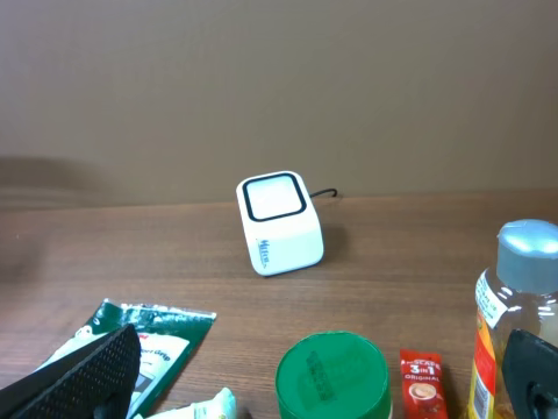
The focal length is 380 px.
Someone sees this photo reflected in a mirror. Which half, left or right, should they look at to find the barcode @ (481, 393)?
Left.
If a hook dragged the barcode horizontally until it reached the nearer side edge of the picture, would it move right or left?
Right.
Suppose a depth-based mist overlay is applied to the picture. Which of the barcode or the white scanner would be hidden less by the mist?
The barcode.
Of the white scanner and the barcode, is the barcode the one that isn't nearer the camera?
No.
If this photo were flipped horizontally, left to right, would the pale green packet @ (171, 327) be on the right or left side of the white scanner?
Right.
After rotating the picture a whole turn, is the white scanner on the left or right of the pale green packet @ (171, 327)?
Right.
